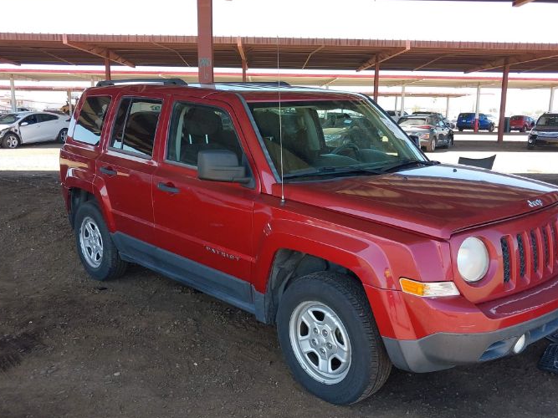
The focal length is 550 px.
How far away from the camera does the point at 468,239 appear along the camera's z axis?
2.91m

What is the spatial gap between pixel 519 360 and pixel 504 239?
138 centimetres

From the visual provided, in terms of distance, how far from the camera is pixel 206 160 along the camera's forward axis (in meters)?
3.54

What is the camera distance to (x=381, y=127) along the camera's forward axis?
4.57m

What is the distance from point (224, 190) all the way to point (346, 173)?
87cm

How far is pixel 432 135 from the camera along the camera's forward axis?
22.1 m

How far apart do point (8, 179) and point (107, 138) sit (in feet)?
25.4

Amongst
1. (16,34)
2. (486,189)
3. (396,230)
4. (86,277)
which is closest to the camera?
(396,230)

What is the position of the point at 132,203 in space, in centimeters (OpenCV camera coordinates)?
(-127, -5, 477)

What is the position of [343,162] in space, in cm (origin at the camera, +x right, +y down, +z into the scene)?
(47, -34, 402)

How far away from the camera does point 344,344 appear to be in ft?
10.6

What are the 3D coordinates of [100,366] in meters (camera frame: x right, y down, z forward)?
(-1.27, 1.13, 3.91)

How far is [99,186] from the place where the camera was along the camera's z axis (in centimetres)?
520

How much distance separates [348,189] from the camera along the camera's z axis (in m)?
3.42

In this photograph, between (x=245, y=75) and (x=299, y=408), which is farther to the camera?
(x=245, y=75)

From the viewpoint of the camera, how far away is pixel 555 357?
384 cm

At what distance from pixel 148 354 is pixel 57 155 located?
51.5 ft

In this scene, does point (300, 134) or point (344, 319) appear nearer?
point (344, 319)

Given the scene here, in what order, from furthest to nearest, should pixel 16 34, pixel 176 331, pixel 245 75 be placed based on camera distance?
pixel 245 75, pixel 16 34, pixel 176 331

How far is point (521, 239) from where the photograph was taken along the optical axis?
10.2 feet

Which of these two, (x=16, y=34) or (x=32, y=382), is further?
(x=16, y=34)

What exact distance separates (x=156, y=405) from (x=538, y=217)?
8.56 feet

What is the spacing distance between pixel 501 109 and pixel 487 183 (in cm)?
2823
